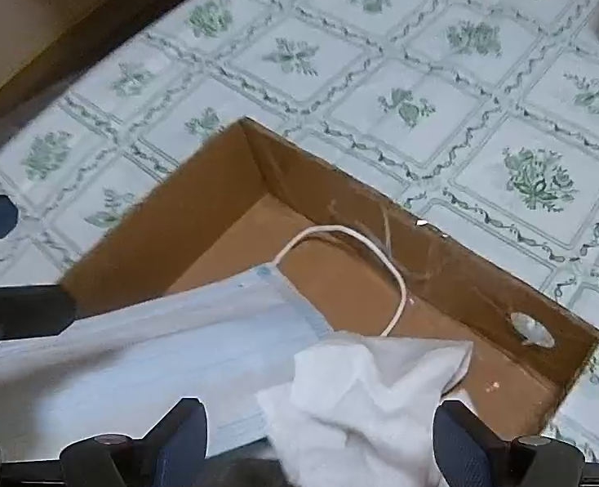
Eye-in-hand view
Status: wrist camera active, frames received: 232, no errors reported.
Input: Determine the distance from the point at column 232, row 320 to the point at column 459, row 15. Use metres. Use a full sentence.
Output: The estimated distance from the point at column 459, row 15 to the point at column 232, row 320 is 0.304 m.
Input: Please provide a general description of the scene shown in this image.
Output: An open brown box rests on a surface with a green and white floral pattern. A pale blue face mask with a white ear loop and a crumpled white tissue or cloth lie in the box. Dark gripper parts are visible along the lower and left edges of the view.
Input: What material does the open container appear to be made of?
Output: Brown cardboard
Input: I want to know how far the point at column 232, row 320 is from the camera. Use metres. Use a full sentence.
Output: The point at column 232, row 320 lies at roughly 0.289 m from the camera.
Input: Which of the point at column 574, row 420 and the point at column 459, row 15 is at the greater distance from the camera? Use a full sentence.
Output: In terms of distance to the camera, between the point at column 574, row 420 and the point at column 459, row 15 the larger belongs to the point at column 459, row 15.
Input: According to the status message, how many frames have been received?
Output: 232 frames
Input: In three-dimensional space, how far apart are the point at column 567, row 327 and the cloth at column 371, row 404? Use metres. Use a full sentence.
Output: From the point at column 567, row 327 to the cloth at column 371, row 404 it is 0.087 m.
